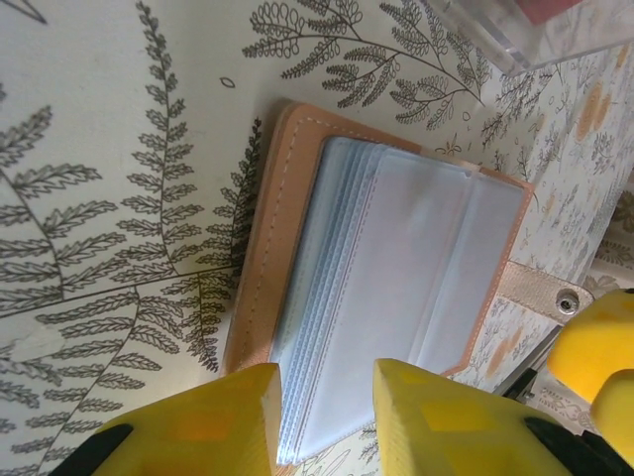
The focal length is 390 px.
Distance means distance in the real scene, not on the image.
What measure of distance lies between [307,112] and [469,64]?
81mm

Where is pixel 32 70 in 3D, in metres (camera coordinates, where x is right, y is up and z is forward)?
(-0.040, 0.023, 0.053)

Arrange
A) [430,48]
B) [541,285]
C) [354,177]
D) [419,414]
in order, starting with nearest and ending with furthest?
[419,414] → [354,177] → [430,48] → [541,285]

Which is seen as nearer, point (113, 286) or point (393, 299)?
point (113, 286)

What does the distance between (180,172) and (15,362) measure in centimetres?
4.2

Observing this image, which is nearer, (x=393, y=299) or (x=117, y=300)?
(x=117, y=300)

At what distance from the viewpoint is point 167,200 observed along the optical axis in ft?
0.239

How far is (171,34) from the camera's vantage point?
6.3 centimetres

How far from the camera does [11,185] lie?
0.182 feet

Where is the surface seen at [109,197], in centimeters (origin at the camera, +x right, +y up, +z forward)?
(-3.6, 0.7, 6.5)

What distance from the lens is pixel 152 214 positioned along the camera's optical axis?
0.072 metres

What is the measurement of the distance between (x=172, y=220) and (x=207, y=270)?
0.59 inches

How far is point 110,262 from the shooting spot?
0.228 feet

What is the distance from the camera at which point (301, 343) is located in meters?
0.101

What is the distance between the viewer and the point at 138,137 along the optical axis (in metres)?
0.065

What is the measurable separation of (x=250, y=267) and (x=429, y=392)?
0.147ft

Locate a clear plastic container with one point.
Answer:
[495,39]

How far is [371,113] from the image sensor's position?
105 mm
